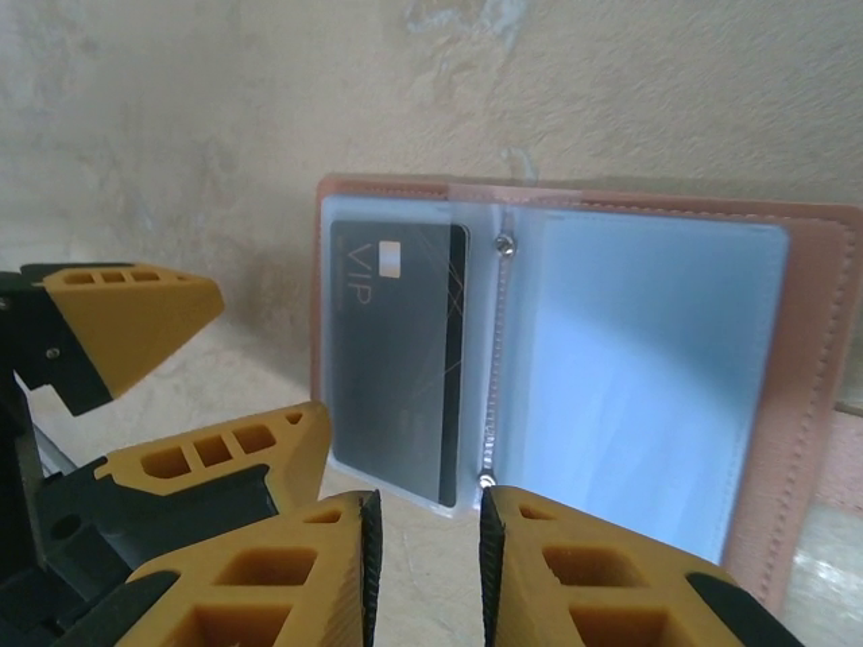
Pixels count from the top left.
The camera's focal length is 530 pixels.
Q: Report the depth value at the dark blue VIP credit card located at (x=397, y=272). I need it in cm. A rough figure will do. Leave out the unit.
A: 16
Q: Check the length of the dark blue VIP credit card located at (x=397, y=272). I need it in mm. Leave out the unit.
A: 86
